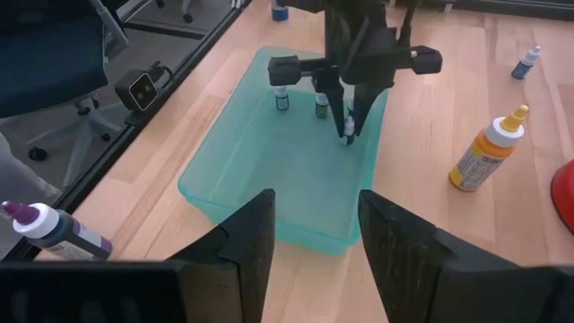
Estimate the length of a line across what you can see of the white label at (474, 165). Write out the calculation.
Physical size: about 3.3 cm
Opposite edges: (464, 155), (486, 177)
Size in pixels = sqrt((486 - 464)^2 + (177 - 155)^2) = 31 px
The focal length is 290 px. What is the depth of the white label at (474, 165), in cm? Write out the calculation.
Depth = focal length * physical size / size in pixels = 290 * 3.3 / 31 = 30.9 cm
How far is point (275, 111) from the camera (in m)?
0.433
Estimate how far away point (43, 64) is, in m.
1.075
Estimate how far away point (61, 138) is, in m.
1.460
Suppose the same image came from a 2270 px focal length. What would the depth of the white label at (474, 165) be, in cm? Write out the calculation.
Depth = focal length * physical size / size in pixels = 2270 * 3.3 / 31 = 241.6 cm
